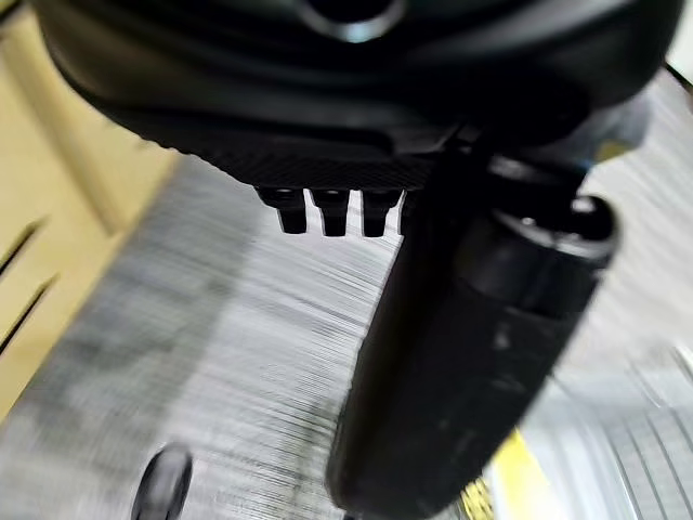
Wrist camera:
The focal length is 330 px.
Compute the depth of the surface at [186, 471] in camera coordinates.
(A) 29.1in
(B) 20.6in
(B)
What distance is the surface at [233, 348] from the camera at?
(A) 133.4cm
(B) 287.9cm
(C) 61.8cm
(C)
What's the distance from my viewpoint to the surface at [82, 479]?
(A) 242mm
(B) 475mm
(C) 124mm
(B)
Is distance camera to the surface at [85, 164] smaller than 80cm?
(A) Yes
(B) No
(A)
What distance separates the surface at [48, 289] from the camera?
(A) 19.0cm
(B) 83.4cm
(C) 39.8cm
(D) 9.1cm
(C)
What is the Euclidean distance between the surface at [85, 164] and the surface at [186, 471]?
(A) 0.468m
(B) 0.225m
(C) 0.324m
(A)
